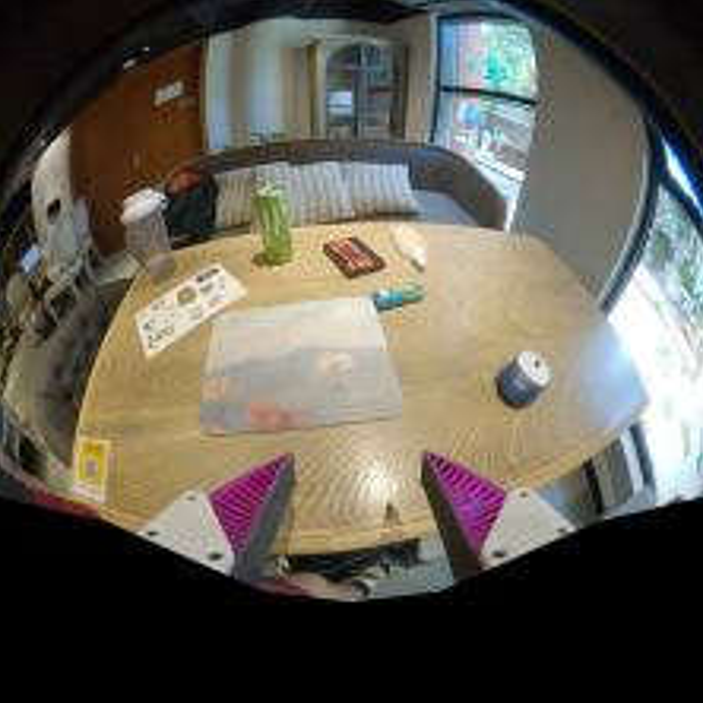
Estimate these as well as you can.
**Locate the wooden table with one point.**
473,330

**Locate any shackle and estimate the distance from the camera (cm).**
No shackle in view, so I can't say.

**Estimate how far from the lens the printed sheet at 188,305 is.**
About 44.7 cm from the camera.

